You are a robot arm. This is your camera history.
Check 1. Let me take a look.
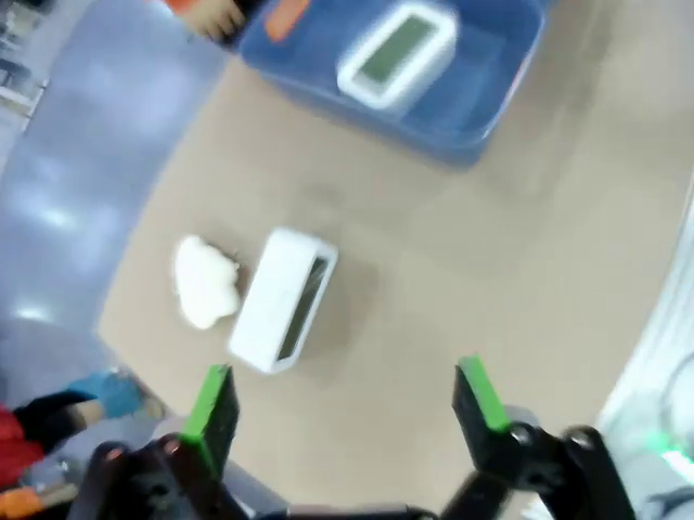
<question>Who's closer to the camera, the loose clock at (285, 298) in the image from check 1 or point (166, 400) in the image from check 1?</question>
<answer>the loose clock at (285, 298) in the image from check 1</answer>
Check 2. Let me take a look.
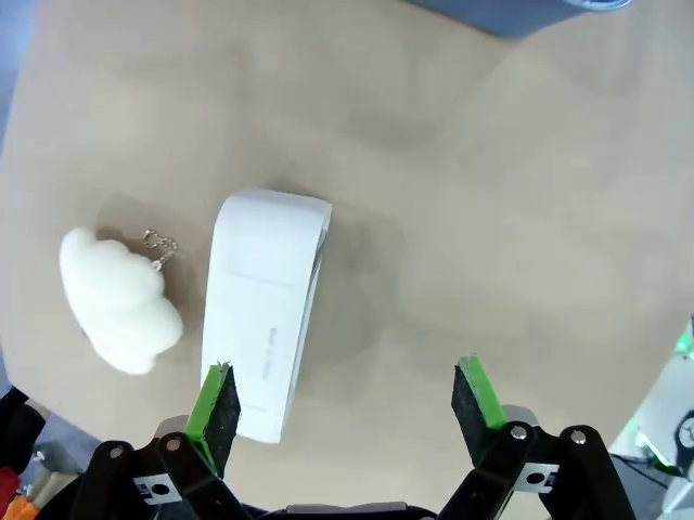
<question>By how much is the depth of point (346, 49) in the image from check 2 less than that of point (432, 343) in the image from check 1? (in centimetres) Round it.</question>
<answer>18 cm</answer>
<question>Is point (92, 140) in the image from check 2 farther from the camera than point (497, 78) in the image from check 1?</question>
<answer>no</answer>
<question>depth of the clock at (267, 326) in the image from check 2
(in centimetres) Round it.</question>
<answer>18 cm</answer>
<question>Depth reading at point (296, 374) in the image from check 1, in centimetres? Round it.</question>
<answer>42 cm</answer>
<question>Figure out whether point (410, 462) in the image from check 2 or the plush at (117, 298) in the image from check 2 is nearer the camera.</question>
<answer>the plush at (117, 298) in the image from check 2</answer>
